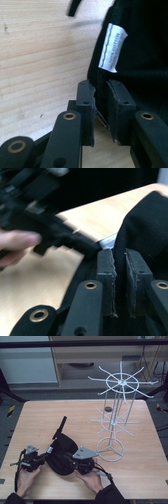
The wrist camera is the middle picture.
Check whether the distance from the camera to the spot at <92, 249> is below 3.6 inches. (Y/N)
N
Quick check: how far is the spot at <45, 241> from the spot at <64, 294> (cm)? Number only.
7.7
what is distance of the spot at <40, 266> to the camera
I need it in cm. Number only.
27.0
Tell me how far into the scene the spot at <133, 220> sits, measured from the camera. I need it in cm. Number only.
12.5
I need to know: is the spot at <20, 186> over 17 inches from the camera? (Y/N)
N
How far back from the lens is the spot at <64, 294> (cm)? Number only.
21.3
